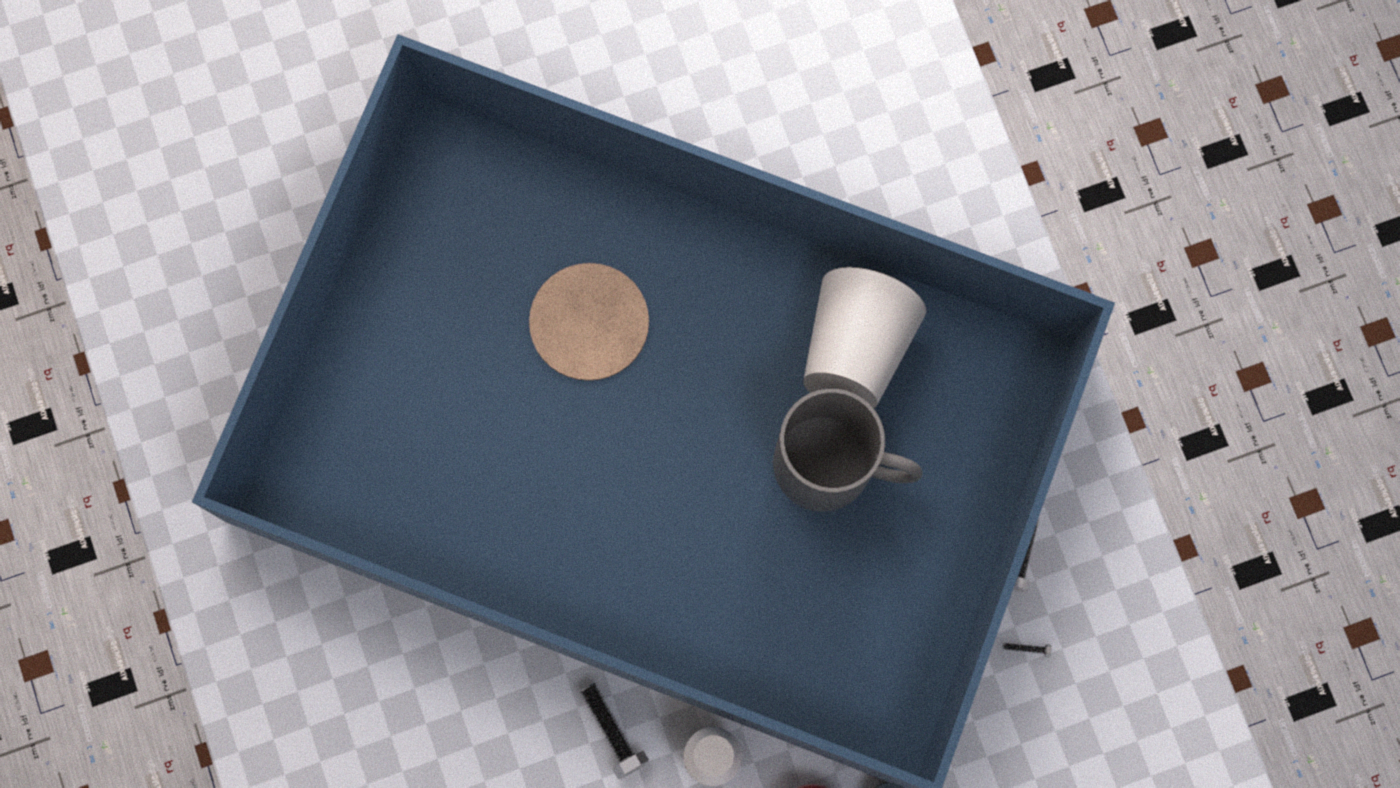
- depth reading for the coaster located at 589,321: 1.67 metres.
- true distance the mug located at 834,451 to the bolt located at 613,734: 0.29 metres.
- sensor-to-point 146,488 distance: 1.64 metres.
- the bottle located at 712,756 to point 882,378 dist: 0.32 metres.
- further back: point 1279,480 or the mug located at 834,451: Point 1279,480.
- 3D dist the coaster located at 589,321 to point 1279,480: 1.09 metres.
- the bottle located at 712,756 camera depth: 1.50 metres.
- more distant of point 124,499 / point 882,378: Point 124,499.
